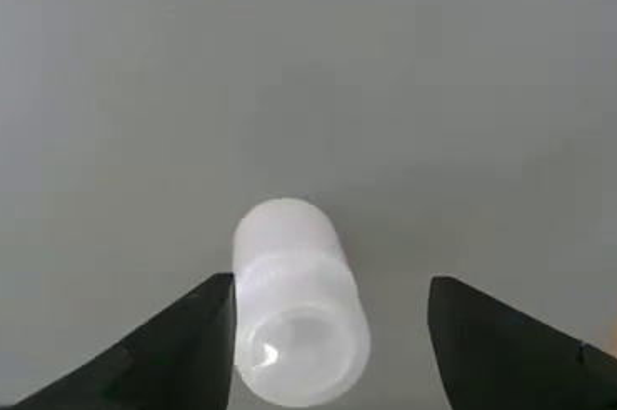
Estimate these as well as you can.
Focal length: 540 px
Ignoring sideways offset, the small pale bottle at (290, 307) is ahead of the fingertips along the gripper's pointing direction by 0.9 centimetres.
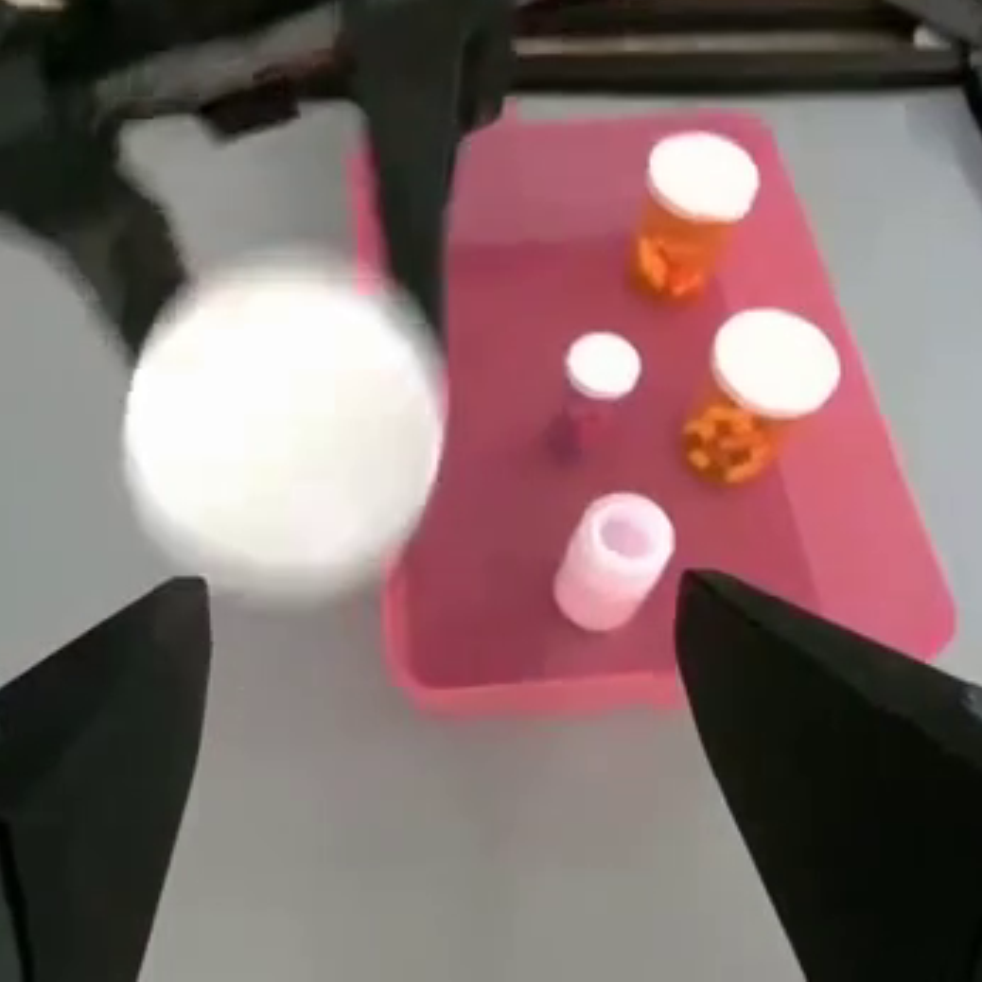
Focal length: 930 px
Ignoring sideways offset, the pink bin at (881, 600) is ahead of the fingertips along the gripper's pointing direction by 19.1 centimetres.
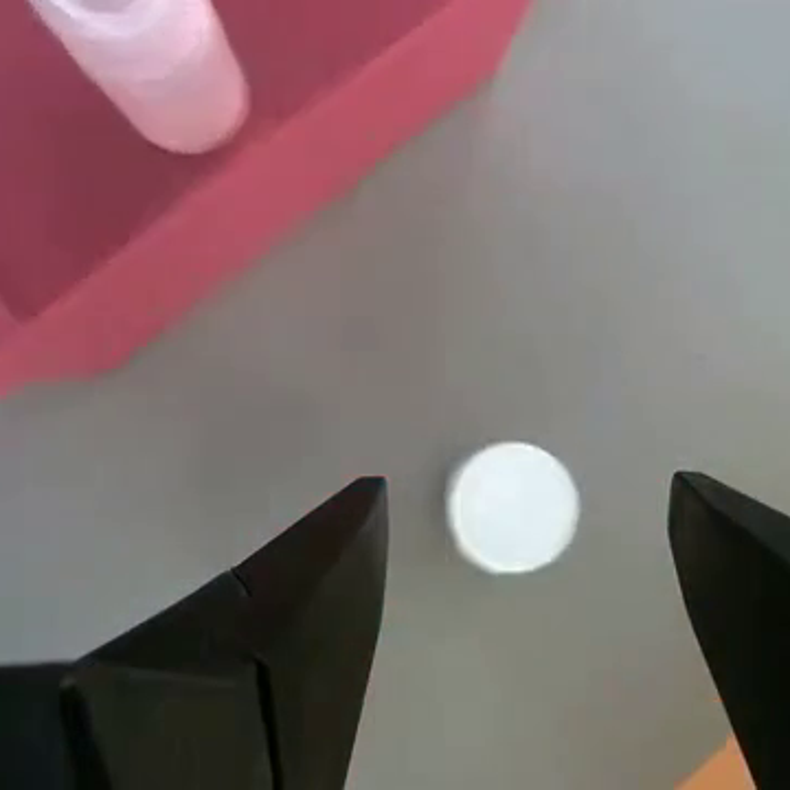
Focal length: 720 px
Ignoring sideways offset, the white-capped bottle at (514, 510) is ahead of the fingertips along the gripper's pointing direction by 8.2 centimetres.
